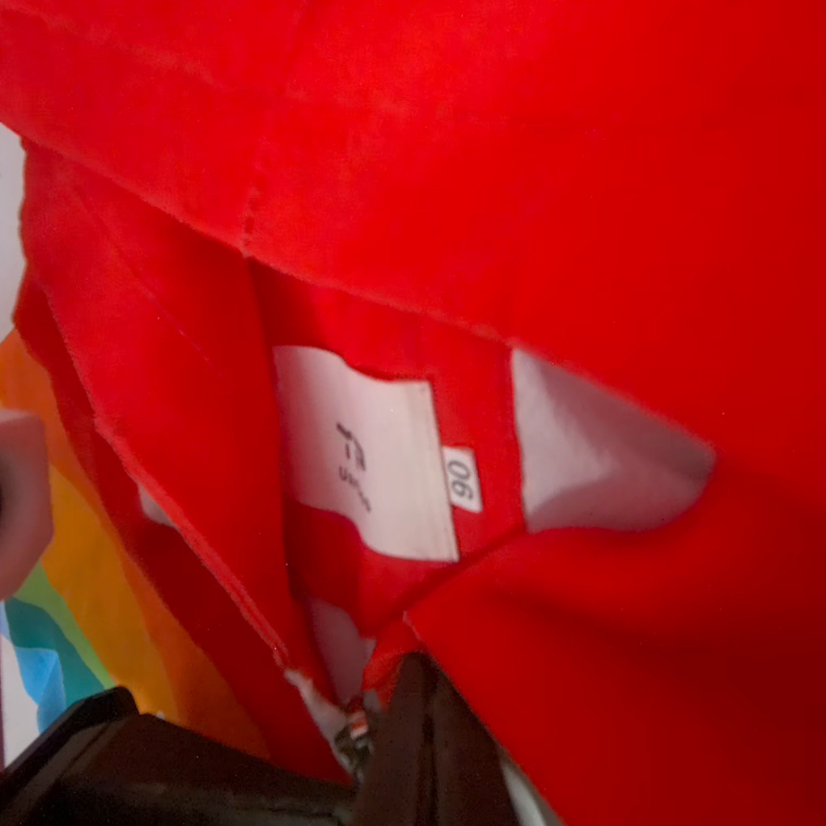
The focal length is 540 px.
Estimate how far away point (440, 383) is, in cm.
8.5
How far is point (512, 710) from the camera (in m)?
0.072
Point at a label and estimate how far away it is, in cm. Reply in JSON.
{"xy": [362, 437], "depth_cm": 10.0}
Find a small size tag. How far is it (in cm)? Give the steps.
Position in the image: (459, 460)
Opposite edges: (456, 447), (468, 510)
Span in the image = √((468 - 456)² + (510 - 447)²) = 64 px
Actual span ≈ 1.0 cm
Depth = focal length · actual span / span in the image = 540 · 1.0 / 64 = 8.4 cm
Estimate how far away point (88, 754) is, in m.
0.123
